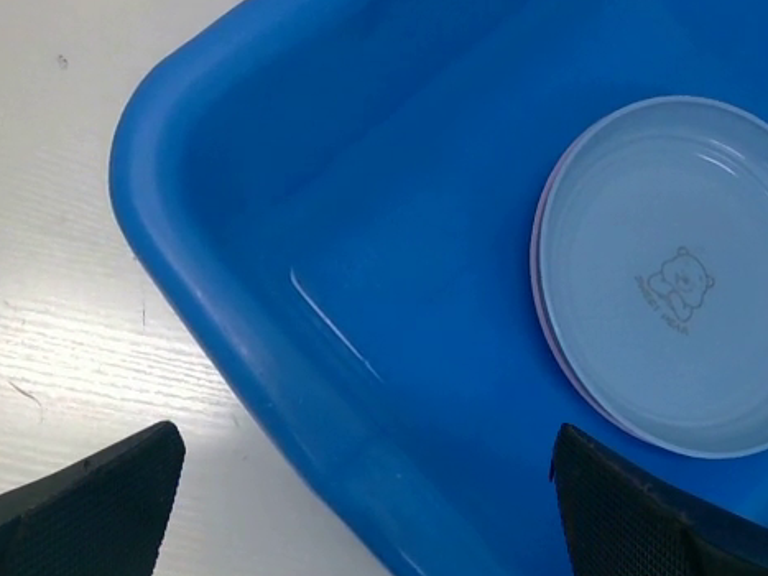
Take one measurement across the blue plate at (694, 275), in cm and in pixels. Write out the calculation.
Physical size ≈ 19.7 cm
Edges: (697, 99), (697, 455)
Size in pixels = 455 − 99 = 356 px
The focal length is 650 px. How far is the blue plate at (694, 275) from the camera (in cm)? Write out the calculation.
Distance = focal length × physical size ÷ size in pixels = 650 × 19.7 ÷ 356 = 36.0 cm
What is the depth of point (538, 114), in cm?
37.1
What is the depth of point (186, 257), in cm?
19.5
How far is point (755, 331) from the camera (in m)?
0.371
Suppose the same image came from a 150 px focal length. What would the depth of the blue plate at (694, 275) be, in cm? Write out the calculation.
Distance = focal length × physical size ÷ size in pixels = 150 × 19.7 ÷ 356 = 8.3 cm
